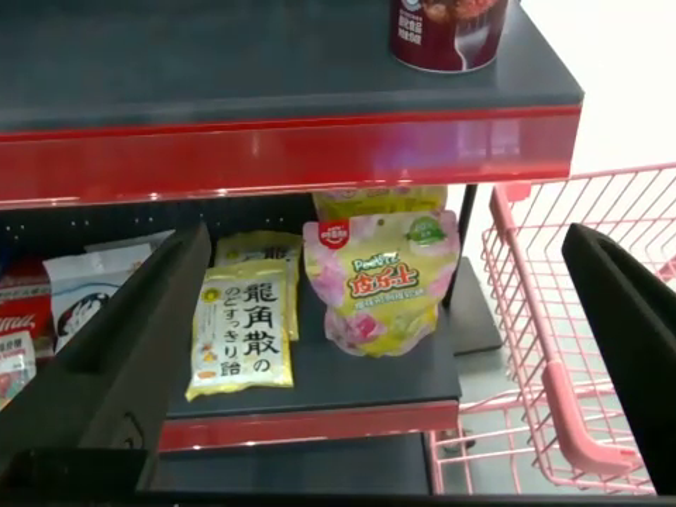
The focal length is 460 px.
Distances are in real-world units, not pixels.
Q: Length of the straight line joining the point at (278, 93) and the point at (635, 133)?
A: 1694 millimetres
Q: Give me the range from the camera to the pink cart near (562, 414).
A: 325 millimetres
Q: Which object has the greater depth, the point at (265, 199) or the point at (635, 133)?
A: The point at (635, 133)
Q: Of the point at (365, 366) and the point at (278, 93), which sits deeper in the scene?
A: The point at (365, 366)
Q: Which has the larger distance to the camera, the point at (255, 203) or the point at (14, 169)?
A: The point at (255, 203)
